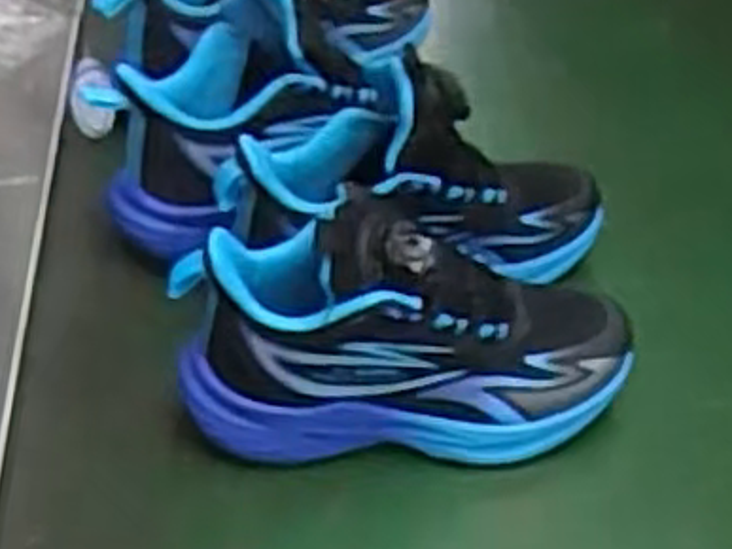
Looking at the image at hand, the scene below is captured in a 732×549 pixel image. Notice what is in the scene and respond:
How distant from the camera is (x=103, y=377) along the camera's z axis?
2.185 feet

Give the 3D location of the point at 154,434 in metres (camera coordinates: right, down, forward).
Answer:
(-0.107, 0.081, 0.634)

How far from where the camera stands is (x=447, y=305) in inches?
23.38

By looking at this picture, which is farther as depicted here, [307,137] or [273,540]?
[307,137]

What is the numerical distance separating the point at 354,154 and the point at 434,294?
0.133 meters

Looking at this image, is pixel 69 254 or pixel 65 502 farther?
pixel 69 254

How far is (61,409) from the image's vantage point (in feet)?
2.136

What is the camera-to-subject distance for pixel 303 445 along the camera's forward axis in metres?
0.612

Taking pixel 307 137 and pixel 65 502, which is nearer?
pixel 65 502

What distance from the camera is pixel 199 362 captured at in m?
0.604

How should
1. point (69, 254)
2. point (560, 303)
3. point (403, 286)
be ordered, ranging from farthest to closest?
point (69, 254) > point (560, 303) > point (403, 286)

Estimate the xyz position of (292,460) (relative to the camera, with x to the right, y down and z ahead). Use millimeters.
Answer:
(-36, 91, 615)

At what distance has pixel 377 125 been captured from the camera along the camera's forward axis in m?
0.695

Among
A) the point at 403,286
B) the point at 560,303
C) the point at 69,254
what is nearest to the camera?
the point at 403,286

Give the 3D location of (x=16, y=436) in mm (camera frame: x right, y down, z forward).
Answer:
(-176, 82, 629)

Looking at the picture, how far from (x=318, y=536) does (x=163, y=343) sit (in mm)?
151

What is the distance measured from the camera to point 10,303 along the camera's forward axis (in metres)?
0.670

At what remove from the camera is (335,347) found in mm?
581

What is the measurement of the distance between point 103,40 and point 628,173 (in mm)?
443

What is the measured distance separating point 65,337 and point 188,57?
192 mm

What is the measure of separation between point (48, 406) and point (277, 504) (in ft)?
0.459

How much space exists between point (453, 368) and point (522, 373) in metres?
0.038

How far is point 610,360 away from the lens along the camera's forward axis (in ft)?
2.087
